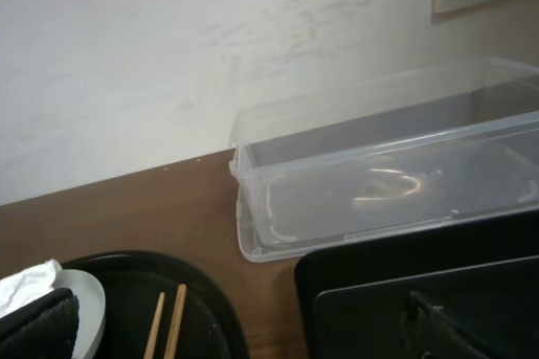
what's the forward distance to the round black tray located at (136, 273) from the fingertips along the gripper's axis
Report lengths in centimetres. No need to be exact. roughly 23 centimetres
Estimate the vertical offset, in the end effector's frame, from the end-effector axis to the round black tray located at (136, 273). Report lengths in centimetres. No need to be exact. down by 18 centimetres
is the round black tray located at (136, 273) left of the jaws yes
